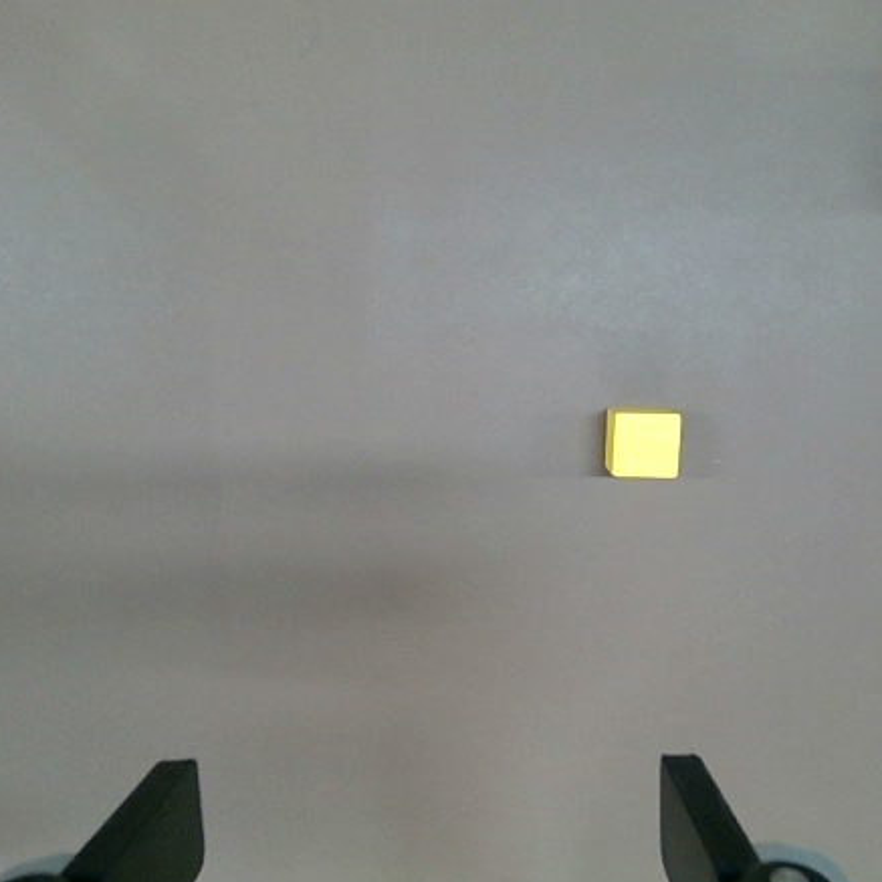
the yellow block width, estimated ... 2.2 inches
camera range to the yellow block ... 23.4 inches
